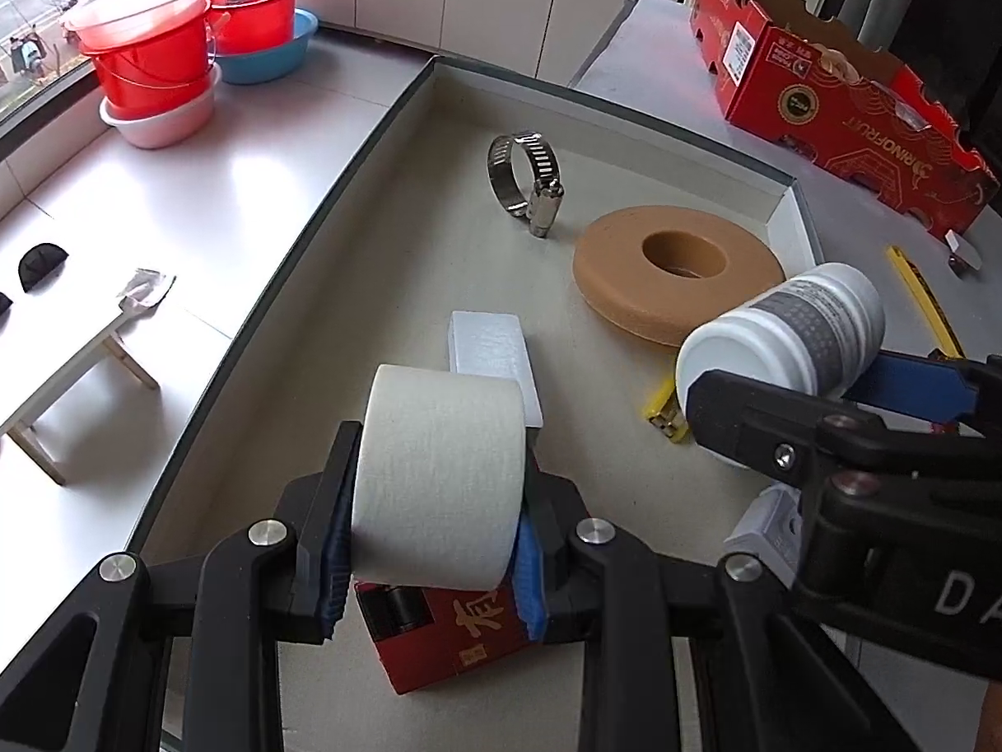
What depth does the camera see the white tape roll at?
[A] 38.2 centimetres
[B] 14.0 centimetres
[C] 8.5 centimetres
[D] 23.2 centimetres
C

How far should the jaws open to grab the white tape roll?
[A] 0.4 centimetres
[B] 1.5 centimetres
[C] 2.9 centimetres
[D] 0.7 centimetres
C

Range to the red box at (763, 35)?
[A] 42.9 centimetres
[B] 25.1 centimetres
B

